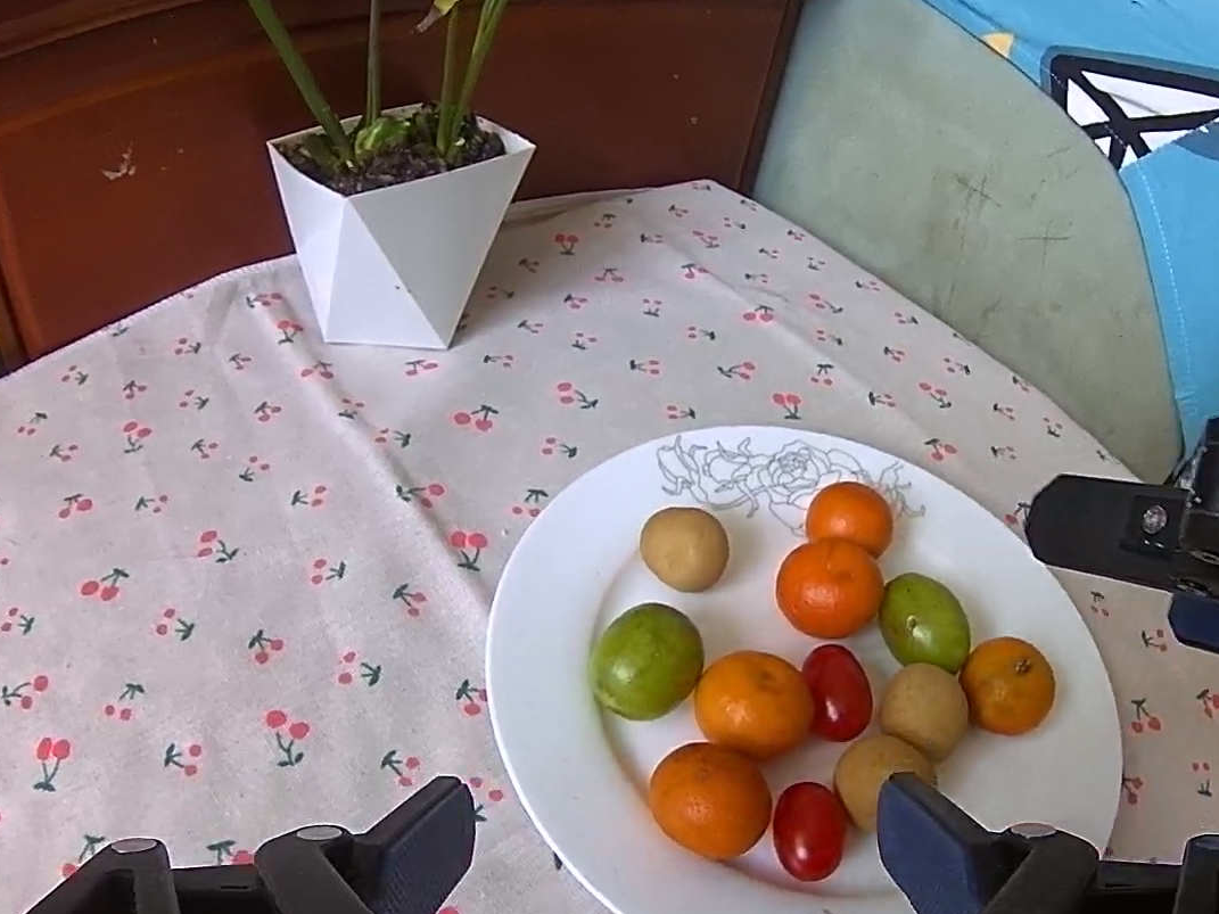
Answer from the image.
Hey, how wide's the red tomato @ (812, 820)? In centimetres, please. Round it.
2 cm
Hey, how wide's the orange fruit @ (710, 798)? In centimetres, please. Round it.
3 cm
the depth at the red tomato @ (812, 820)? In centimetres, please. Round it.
21 cm
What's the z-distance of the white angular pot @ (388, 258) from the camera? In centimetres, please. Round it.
29 cm
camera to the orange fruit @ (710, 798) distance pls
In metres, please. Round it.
0.20 m
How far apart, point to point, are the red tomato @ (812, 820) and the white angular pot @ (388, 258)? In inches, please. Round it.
10 in
